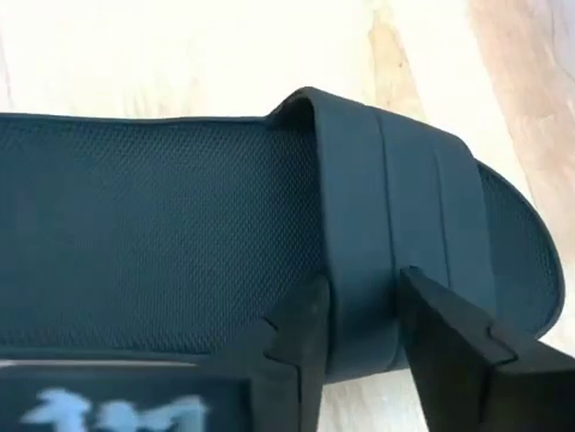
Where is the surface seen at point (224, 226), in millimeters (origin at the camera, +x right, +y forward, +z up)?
(-20, 126, -3)

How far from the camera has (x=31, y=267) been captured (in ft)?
0.389

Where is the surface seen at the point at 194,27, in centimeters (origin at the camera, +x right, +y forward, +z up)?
(-4.3, 18.5, 8.8)

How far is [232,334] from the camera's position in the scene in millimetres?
118

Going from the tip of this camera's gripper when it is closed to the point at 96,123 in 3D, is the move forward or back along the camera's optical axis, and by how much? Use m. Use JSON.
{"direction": "forward", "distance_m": 0.027}

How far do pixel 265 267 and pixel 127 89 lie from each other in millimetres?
105

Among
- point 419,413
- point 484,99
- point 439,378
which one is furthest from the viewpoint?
point 484,99

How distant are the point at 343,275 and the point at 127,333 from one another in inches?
2.60

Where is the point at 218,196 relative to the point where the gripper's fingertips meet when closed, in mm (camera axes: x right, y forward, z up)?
(-43, 19, 25)

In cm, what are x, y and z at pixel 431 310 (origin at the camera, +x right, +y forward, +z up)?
(2.9, 7.6, -1.9)

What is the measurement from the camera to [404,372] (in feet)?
0.519

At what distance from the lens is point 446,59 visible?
0.672 ft

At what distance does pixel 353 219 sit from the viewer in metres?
0.102

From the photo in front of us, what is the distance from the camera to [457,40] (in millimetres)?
210

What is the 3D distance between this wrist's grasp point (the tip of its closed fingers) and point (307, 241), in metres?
0.024

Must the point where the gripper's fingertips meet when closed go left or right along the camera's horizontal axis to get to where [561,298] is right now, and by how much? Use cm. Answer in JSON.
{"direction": "right", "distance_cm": 8.3}

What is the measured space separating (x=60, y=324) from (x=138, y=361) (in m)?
0.024

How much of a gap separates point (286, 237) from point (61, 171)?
2.93 inches

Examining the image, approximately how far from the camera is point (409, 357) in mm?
92

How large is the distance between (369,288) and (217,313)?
0.158ft

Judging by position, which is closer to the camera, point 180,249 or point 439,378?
point 439,378

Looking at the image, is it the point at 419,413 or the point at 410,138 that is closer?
the point at 410,138

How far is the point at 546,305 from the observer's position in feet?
0.441

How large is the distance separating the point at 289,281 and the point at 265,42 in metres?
0.126

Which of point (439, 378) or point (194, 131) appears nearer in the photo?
point (439, 378)

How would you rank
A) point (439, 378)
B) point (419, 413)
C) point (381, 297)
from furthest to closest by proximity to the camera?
point (419, 413)
point (381, 297)
point (439, 378)

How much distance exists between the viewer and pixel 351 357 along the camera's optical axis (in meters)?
0.097
